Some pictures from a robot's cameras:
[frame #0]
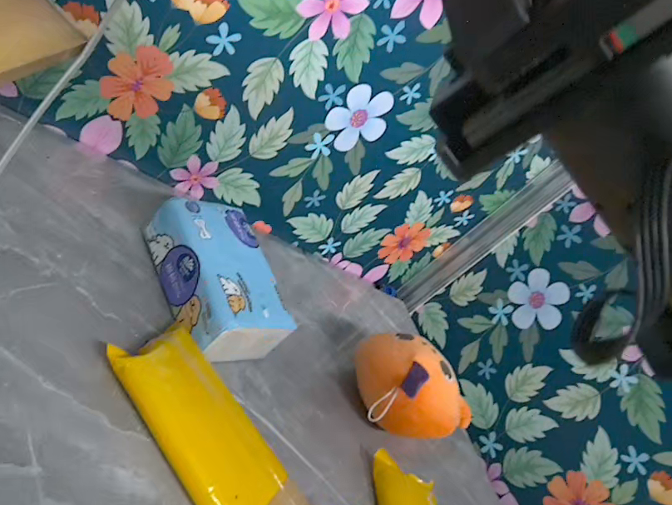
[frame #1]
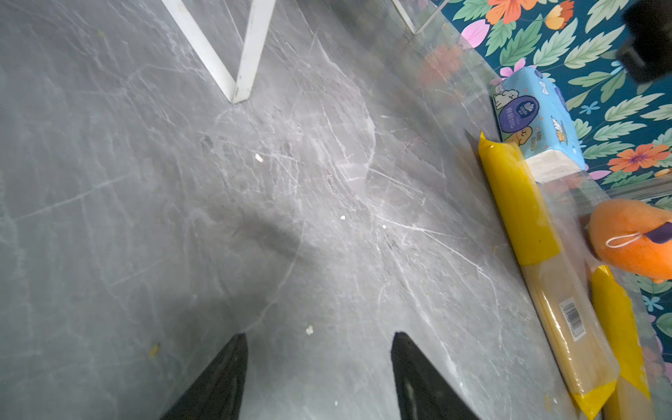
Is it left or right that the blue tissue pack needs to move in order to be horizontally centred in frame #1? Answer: left
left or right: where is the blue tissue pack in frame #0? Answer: left
